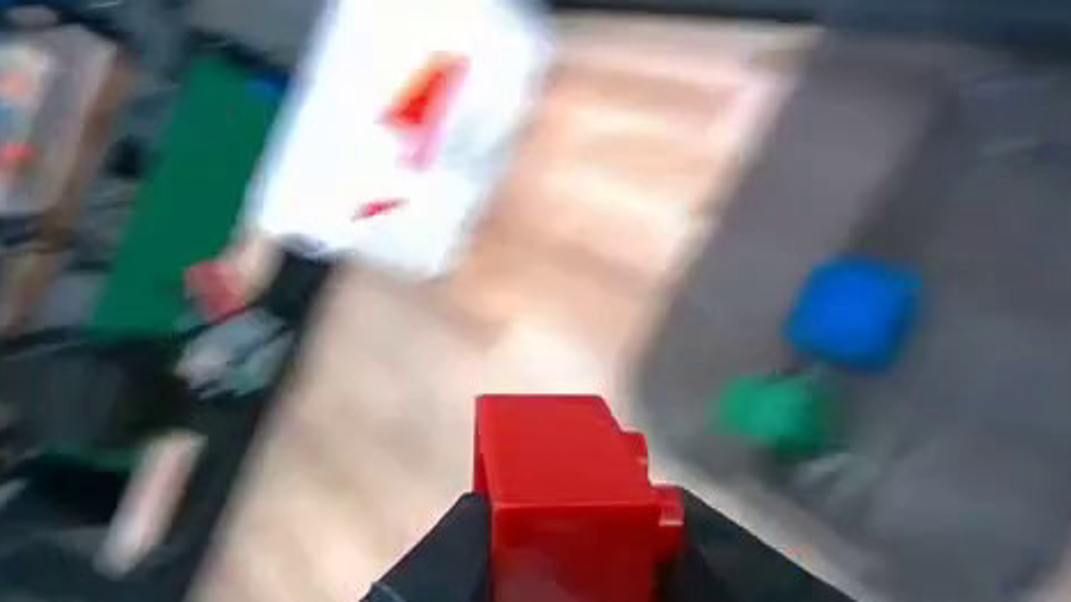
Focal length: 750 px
Does nudging the blue block at (852, 317) toward the left edge of the picture mean closing in on the red block at (589, 523) sideways? Return JSON. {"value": "yes"}
Suppose the blue block at (852, 317) is pushed on its right side, camera view. Does it slide toward the red block at (589, 523)? Return JSON. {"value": "yes"}
If y counts upward from the bottom of the image, does max(y of the red block at (589, 523), y of the blue block at (852, 317)) equal the y of the red block at (589, 523)? Return JSON. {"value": "no"}
If you scatter-plot the objects' pixel coordinates on matplotlib's default y-up axes without inverting them, which of the blue block at (852, 317) or the red block at (589, 523) is plotted higher? Return JSON. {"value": "the red block"}
